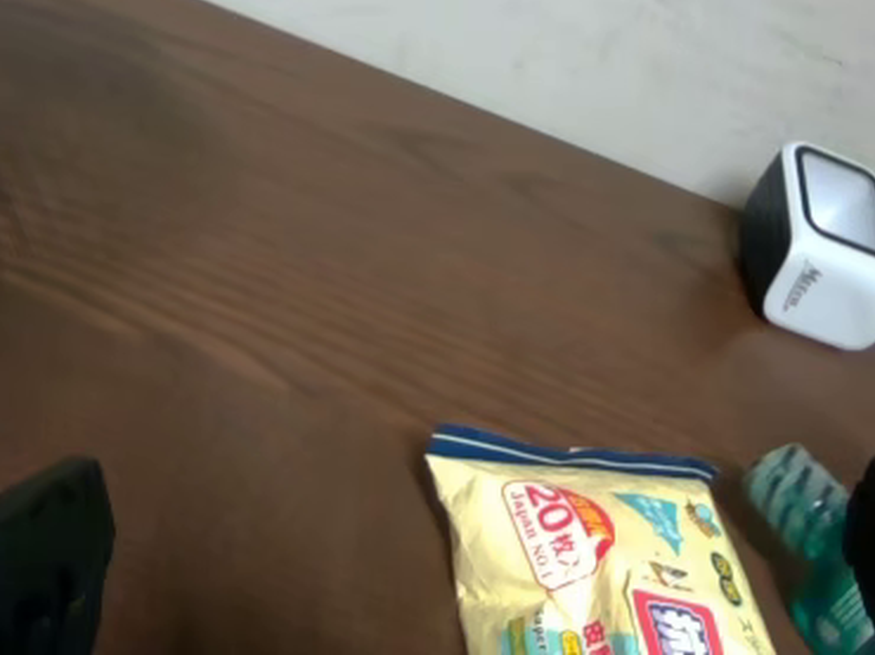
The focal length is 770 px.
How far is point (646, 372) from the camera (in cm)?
41.5
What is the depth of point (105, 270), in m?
0.33
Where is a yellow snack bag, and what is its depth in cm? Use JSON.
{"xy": [597, 571], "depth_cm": 25.5}
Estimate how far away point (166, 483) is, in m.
0.26
